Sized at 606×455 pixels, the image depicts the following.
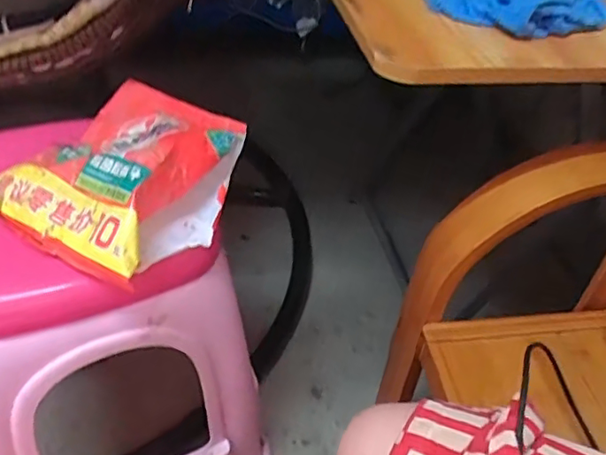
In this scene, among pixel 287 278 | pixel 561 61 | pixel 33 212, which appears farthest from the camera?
pixel 287 278

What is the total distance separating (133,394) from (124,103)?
49.8 centimetres

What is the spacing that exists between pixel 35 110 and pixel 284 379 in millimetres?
945

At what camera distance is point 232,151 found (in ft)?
2.030

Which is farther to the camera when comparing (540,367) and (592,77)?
(540,367)

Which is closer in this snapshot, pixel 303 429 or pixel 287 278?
pixel 303 429

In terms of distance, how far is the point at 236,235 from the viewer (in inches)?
48.39

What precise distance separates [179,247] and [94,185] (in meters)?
0.097

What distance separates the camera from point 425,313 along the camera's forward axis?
0.667 meters

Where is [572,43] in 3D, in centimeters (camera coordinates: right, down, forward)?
(24.8, -16.9, 53.1)

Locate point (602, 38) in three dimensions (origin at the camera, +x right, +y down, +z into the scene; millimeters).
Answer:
(282, -178, 543)

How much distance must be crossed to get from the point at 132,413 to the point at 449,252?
0.612m

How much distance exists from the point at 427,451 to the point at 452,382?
0.587 ft

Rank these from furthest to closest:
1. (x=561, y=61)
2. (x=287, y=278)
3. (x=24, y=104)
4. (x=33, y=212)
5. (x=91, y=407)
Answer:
(x=24, y=104)
(x=287, y=278)
(x=91, y=407)
(x=33, y=212)
(x=561, y=61)

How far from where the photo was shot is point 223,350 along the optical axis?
69.8 cm

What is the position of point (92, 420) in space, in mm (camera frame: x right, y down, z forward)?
(-329, 301, 914)

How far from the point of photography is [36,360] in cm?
55.4

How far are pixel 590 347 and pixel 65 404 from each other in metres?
0.739

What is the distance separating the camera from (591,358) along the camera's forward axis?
0.658 meters

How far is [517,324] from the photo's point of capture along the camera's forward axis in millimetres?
663

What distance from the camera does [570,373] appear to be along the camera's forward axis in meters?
0.650

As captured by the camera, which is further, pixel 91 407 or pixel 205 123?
pixel 91 407

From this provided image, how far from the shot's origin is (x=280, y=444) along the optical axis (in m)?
0.922
